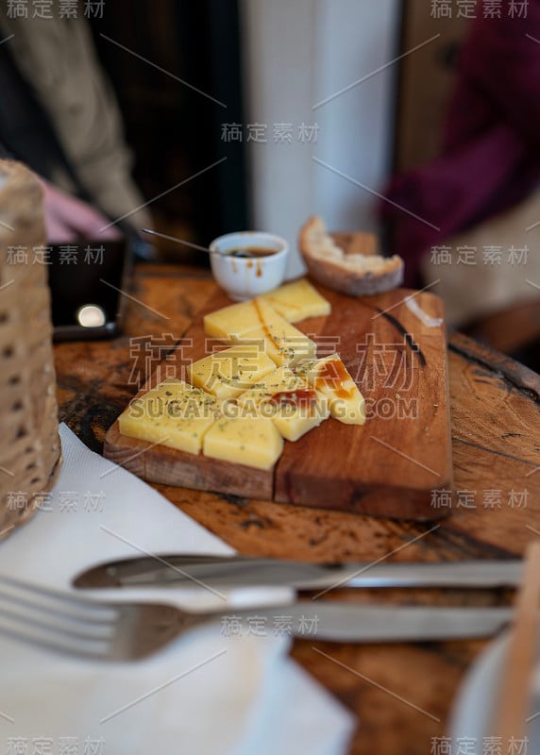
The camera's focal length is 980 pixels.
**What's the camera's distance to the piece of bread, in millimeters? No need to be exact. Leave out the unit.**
655

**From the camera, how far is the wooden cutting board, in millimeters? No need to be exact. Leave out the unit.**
516

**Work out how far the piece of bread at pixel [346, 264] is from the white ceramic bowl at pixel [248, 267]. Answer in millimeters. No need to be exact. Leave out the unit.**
68

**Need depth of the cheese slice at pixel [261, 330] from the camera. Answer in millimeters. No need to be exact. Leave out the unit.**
601

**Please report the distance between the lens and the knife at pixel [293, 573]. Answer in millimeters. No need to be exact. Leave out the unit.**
451

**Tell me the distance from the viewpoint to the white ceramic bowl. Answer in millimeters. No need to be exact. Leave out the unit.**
637

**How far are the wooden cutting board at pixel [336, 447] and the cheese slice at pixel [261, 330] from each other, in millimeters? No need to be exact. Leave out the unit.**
115

